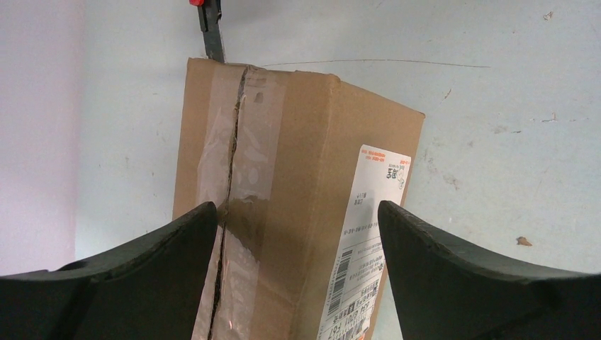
The gap between the jaw tips and the box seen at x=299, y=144 is about 0.04 m.
